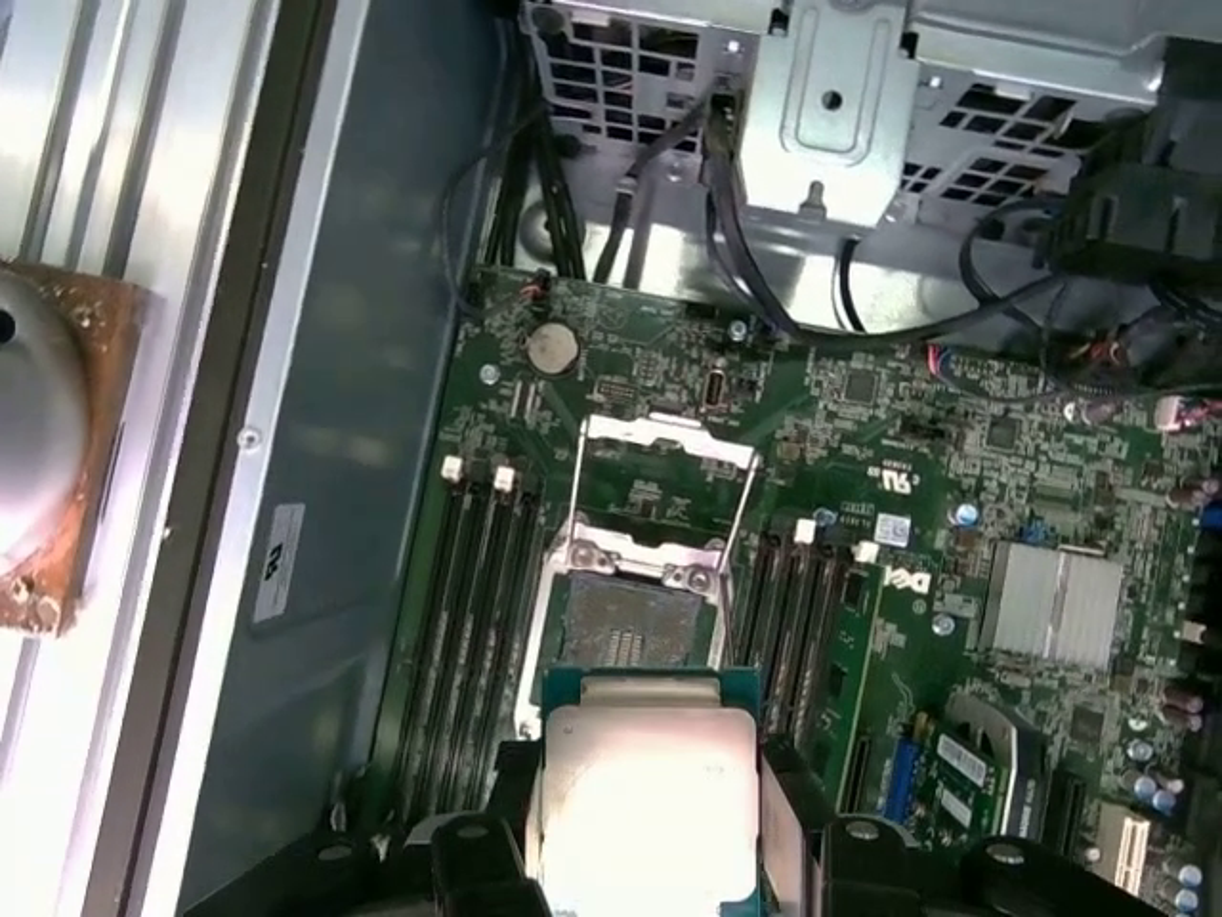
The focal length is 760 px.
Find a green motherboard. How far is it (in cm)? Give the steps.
Location: (913, 511)
Opposite edges: (414, 536), (1174, 671)
Apparent size = √((1174 - 414)² + (671 - 536)²) = 772 px
Physical size ≈ 30.1 cm
Distance from the camera = focal length · physical size / apparent size = 760 · 30.1 / 772 = 29.6 cm
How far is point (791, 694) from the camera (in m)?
0.29
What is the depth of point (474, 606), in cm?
29.9
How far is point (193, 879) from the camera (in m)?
0.18
